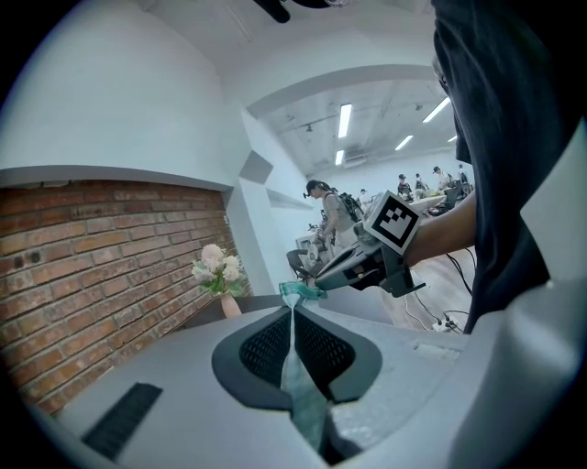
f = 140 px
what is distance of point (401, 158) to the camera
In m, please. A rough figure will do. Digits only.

3.46

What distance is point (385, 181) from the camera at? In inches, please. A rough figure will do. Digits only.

148

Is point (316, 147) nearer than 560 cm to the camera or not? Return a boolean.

True

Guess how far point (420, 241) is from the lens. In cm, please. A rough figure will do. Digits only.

15

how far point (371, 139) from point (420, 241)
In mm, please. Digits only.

4515

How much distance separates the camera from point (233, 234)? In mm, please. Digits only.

996

